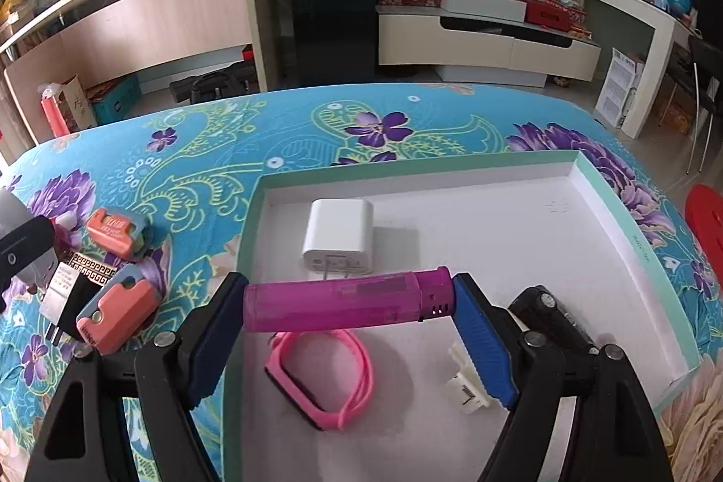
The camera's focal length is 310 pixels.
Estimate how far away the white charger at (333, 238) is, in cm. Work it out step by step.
Actual span ≈ 4.1 cm
Opposite edges: (304, 238), (372, 238)
Span in the image = 372 - 304 = 68 px
Distance = focal length × actual span / span in the image = 310 × 4.1 / 68 = 18.7 cm
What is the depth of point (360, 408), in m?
0.121
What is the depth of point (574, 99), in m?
1.309
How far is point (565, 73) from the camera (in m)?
1.263
